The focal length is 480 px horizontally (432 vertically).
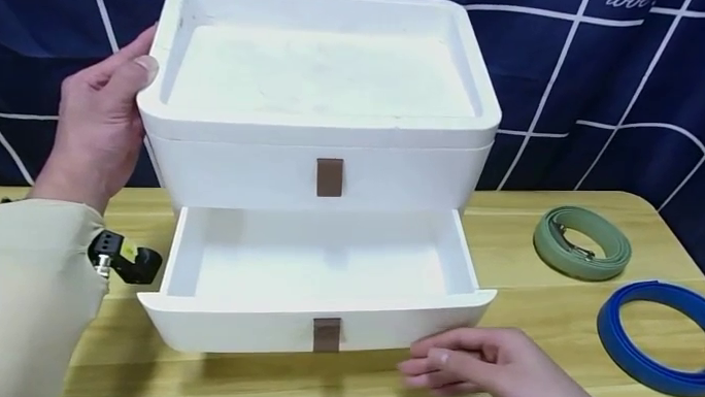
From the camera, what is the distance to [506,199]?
686mm

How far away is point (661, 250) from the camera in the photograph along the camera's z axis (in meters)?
0.634

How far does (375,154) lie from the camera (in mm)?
382

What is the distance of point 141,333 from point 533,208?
526mm

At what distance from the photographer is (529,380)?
0.317 meters

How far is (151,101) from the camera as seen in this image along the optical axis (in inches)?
14.30

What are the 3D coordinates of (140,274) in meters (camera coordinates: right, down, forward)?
(-0.167, 0.067, 0.387)

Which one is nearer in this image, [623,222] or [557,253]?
[557,253]

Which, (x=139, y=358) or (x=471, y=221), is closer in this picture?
(x=139, y=358)

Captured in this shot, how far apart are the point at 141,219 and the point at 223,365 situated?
276 millimetres

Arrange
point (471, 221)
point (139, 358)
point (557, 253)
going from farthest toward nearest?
point (471, 221), point (557, 253), point (139, 358)

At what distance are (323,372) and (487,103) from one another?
315 millimetres

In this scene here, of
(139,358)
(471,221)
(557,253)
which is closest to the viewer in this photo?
(139,358)

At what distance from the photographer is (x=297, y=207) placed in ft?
1.368

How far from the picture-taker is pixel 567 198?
705 mm

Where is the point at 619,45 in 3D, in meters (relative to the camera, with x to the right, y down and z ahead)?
(0.300, -0.190, 0.537)

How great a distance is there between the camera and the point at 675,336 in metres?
0.524

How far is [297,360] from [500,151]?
396mm

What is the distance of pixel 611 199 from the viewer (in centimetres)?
70.7

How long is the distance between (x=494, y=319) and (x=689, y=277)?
11.07 inches

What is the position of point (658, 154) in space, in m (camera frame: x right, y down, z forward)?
(0.426, -0.069, 0.647)

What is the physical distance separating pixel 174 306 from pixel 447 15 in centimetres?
39.0

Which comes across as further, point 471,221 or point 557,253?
point 471,221
